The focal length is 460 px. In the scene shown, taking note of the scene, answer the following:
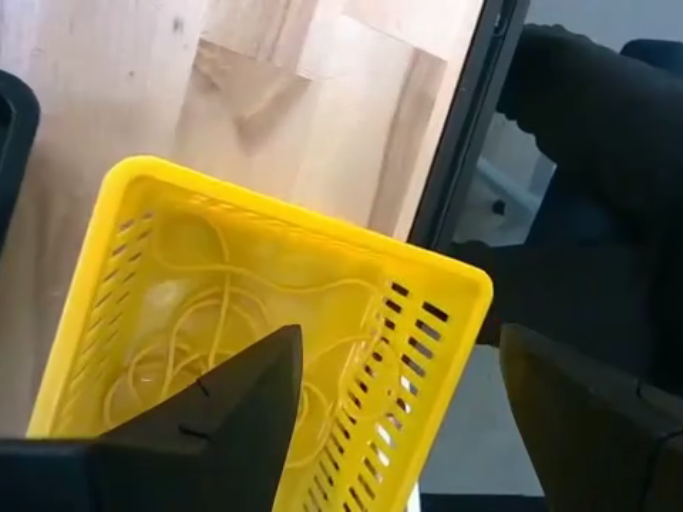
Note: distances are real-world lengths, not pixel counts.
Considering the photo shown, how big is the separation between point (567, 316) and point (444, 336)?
19.26 inches

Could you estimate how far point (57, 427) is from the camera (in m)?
0.119

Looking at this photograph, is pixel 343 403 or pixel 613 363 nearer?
pixel 343 403

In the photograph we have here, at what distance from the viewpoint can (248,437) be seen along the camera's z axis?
0.069m

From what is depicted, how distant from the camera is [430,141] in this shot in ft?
0.622

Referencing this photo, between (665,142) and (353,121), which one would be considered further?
(665,142)

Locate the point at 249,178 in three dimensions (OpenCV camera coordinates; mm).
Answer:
(-33, -28, 171)

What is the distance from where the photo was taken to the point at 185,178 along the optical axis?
0.362 ft

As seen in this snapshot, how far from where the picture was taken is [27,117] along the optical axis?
137 mm

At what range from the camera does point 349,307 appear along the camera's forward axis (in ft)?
0.628

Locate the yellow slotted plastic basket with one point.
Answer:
(246, 342)

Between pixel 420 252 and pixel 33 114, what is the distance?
0.394ft

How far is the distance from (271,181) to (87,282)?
0.262 ft

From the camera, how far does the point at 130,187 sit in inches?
4.28

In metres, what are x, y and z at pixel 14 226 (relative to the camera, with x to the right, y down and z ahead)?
(-0.105, -0.009, 0.152)

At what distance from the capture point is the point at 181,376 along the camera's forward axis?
17.7 centimetres

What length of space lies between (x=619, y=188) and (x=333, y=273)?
50.1 centimetres

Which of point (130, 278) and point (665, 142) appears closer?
point (130, 278)
